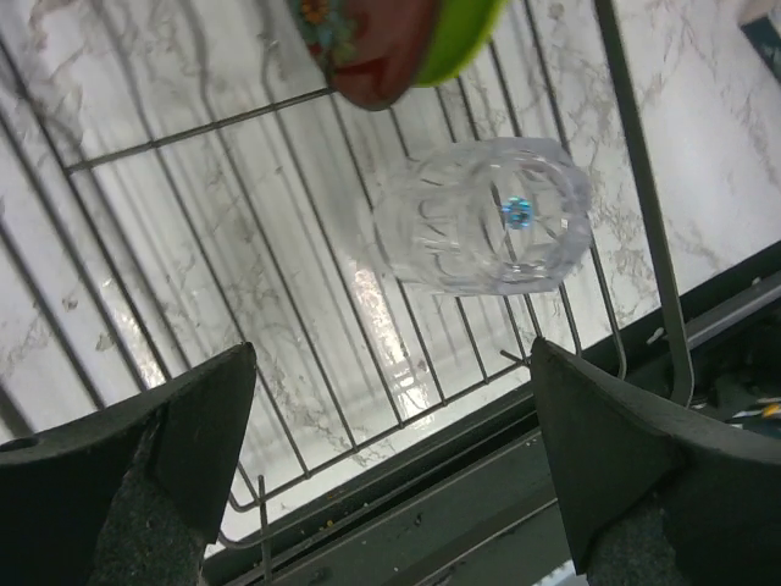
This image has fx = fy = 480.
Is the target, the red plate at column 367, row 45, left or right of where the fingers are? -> Left.
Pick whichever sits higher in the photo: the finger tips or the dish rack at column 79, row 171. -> The dish rack at column 79, row 171.
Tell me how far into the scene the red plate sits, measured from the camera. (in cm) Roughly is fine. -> Around 21 cm.
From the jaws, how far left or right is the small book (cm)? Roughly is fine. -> Right: 27 cm.
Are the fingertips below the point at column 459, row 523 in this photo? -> No.
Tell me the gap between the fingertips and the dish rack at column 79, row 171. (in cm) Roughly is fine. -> Around 20 cm.
